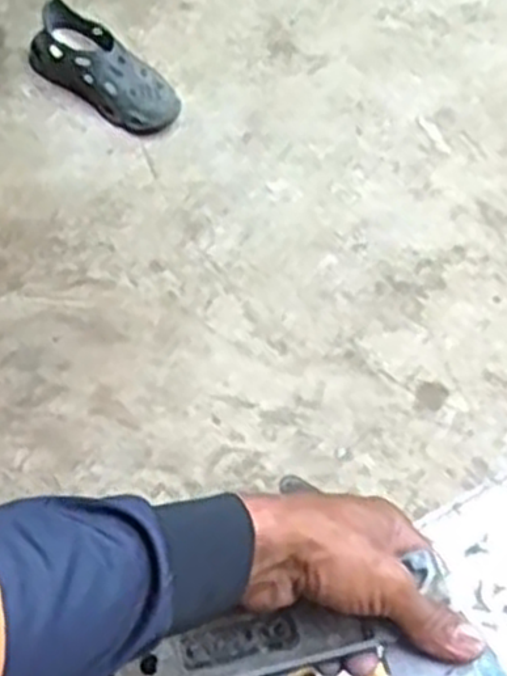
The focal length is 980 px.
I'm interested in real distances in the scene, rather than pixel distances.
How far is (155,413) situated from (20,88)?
0.660 m

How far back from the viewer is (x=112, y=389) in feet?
4.126

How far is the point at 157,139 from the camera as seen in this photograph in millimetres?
1551

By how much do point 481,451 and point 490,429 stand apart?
40 millimetres

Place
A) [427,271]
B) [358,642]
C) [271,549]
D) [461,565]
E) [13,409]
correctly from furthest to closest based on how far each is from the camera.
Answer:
[427,271] > [13,409] > [461,565] > [358,642] > [271,549]

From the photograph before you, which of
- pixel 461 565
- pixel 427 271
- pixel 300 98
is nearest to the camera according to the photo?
pixel 461 565

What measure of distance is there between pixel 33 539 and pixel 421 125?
1353 mm

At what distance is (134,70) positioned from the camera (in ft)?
5.177

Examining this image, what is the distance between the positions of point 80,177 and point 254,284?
1.067 ft

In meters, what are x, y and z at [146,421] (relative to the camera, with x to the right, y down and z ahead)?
(-0.138, 0.107, 1.248)

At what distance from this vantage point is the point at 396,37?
5.811ft

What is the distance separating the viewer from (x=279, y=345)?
1333mm

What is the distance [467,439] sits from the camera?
1263 mm

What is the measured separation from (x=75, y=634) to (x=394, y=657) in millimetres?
190

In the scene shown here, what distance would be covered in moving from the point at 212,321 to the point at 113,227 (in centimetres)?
21.9

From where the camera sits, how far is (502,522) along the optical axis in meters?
0.842

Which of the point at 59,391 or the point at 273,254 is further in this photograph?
the point at 273,254

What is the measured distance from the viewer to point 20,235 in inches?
55.60

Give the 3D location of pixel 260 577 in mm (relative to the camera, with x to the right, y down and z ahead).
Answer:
(3, 115, 460)

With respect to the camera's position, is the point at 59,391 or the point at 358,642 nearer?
the point at 358,642

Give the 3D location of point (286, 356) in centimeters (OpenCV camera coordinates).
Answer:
(4.3, 2.7, 132.5)

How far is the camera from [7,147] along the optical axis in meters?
1.534

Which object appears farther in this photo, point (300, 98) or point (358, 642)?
point (300, 98)
